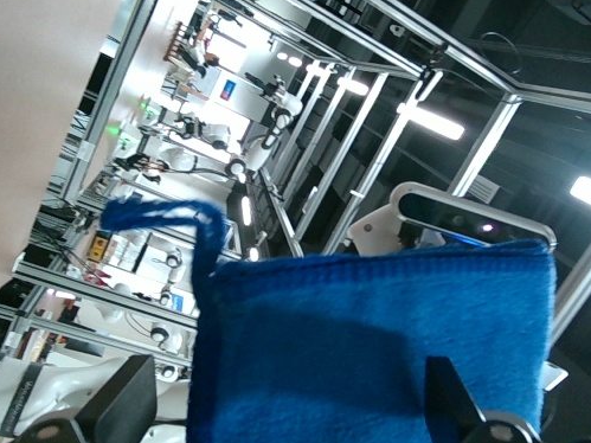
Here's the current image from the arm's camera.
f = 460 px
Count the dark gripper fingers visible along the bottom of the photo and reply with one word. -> Two
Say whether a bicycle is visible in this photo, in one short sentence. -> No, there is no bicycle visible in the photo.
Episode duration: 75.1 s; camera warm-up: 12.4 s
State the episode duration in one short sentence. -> The episode duration is 75.1 s.
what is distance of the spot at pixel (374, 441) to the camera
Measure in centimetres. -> 15.1
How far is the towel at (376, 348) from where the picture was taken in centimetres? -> 15.1
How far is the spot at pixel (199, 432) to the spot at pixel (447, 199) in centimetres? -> 22.0
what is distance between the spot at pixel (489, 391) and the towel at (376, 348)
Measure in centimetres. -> 4.9
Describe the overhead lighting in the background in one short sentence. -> Bright white lights glow against a dark ceiling.
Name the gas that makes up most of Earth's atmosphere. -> Nitrogen
